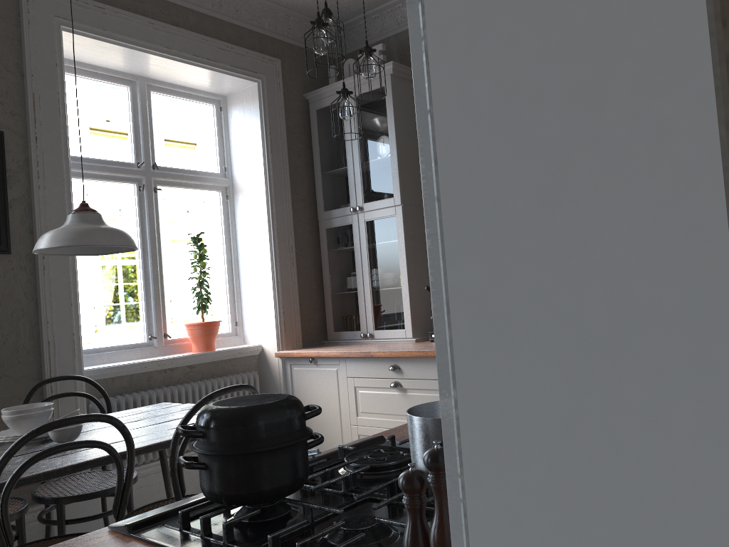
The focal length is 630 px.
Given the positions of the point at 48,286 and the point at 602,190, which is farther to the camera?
the point at 48,286

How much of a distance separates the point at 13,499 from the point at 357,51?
3823mm

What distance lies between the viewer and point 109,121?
25.5ft

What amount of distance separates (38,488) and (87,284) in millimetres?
5025

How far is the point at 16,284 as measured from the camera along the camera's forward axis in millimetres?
3157

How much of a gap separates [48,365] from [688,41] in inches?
138

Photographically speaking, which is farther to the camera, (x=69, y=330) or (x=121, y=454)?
(x=69, y=330)

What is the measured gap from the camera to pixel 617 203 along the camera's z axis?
34 cm

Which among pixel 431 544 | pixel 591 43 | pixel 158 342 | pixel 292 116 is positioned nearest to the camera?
pixel 591 43

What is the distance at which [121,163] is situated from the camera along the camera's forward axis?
13.3 feet

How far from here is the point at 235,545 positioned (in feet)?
2.81

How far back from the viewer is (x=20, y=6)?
10.7 ft

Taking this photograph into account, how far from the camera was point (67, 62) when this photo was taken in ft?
12.5

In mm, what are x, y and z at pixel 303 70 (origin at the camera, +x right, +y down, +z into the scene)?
(-679, -1567, 4861)

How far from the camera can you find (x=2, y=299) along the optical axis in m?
3.10

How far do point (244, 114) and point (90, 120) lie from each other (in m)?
3.99

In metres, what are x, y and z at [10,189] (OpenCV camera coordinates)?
(-1.92, -0.42, 3.17)

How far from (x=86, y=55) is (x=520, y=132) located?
162 inches

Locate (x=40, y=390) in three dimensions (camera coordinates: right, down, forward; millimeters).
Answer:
(-1784, 594, 3200)

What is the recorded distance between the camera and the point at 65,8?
344cm

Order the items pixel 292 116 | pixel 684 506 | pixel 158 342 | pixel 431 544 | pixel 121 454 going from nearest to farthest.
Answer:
pixel 684 506
pixel 431 544
pixel 121 454
pixel 158 342
pixel 292 116

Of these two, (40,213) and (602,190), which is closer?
(602,190)

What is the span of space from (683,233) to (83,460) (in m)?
2.17
